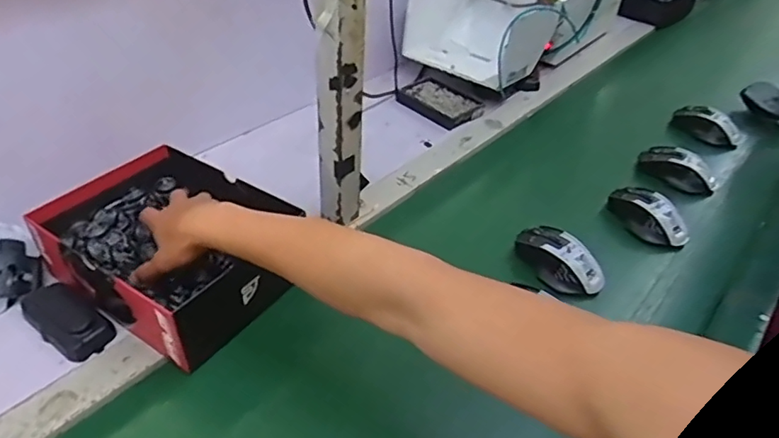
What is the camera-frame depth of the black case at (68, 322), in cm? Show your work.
Opposite edges: (33, 290), (100, 352)
Real span across the view ≈ 9.6 cm
Span in the image = √((100 - 33)² + (352 - 290)²) = 91 px
Focal length ≈ 550 px
Distance from the camera = focal length × real span / span in the image = 550 × 9.6 / 91 = 58.0 cm
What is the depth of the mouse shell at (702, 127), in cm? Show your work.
Opposite edges: (675, 110), (740, 142)
Real span across the view ≈ 12.9 cm
Span in the image = √((740 - 675)² + (142 - 110)²) = 72 px
Distance from the camera = focal length × real span / span in the image = 550 × 12.9 / 72 = 98.5 cm
